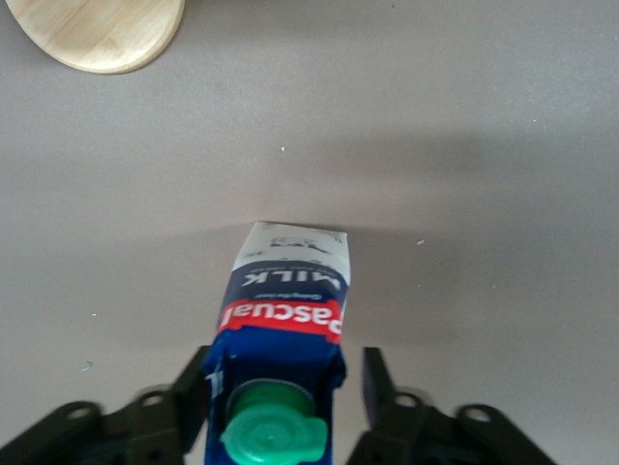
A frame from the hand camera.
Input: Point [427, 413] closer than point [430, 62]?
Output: yes
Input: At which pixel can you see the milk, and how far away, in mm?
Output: [287, 321], 147 mm
